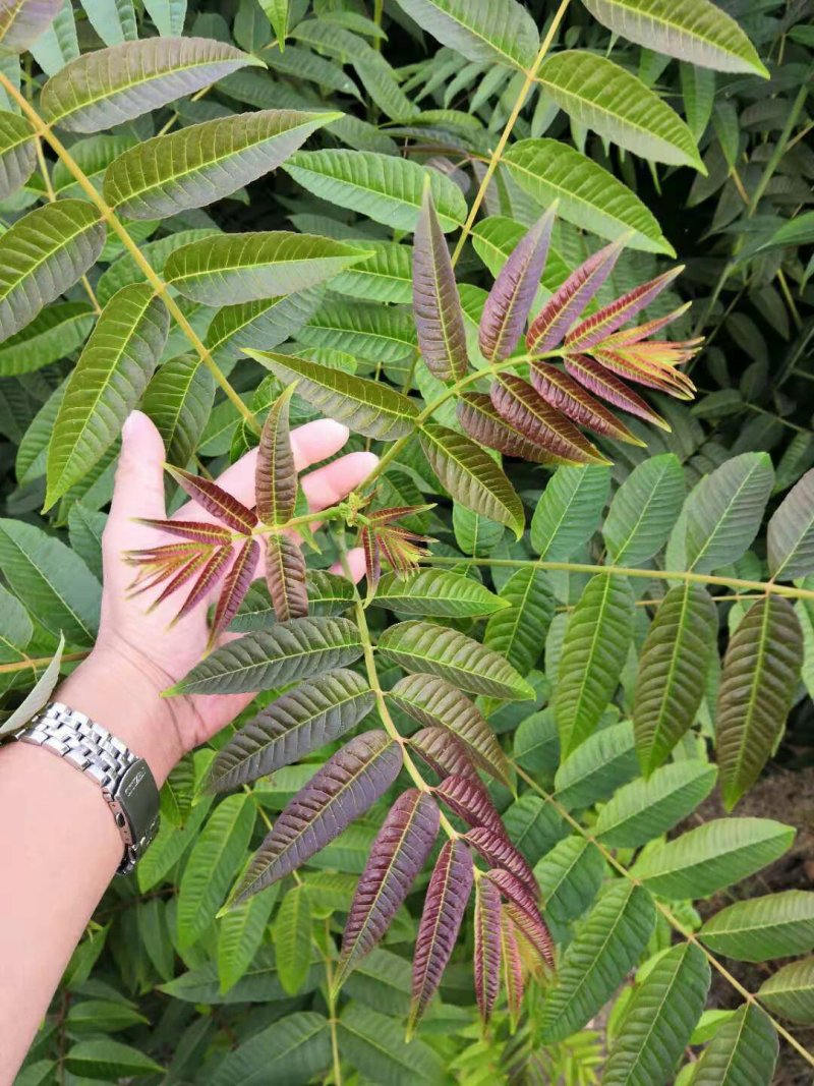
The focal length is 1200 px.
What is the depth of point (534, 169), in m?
0.516
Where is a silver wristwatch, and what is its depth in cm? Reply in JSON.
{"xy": [106, 772], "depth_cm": 51.0}
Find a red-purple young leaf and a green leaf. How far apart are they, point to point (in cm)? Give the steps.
Red-purple young leaf: at (389, 875), depth ≈ 41.9 cm
Green leaf: at (206, 162), depth ≈ 45.2 cm
Difference in the image plane ≈ 27.0 cm
Depth difference = 45.2 - 41.9 = 3.3 cm
Distance = sqrt(difference in the image plane^2 + depth difference^2) = sqrt(27.0^2 + 3.3^2) = 27.2 cm
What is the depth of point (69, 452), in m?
0.466
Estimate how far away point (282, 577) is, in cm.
45.0
